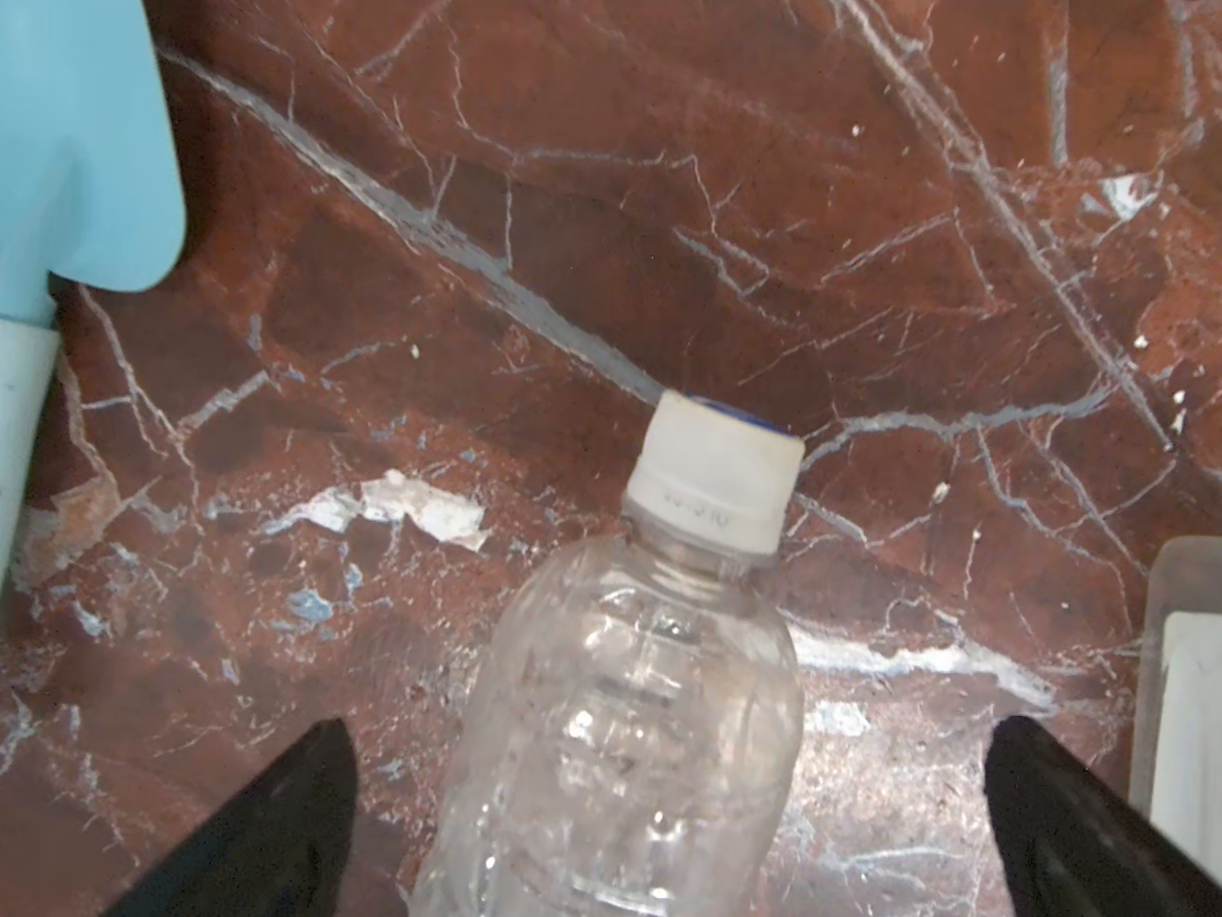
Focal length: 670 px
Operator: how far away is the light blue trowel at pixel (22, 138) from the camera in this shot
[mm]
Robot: 155
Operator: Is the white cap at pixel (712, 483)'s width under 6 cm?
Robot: Yes
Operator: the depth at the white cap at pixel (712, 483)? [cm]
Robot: 11.9
